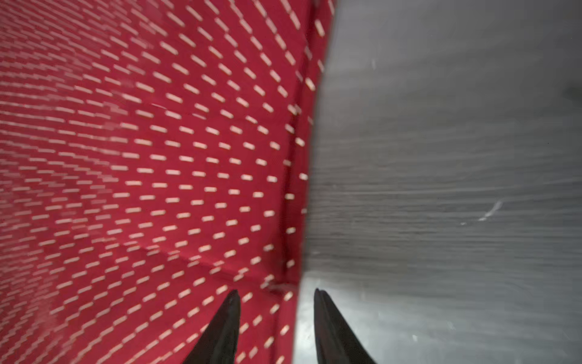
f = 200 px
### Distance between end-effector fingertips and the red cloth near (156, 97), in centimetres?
14.1 centimetres

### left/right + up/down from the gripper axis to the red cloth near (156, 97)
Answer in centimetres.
left: 8.2 centimetres, up: 7.4 centimetres

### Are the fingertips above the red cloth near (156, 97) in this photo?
no

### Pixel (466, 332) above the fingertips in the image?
no

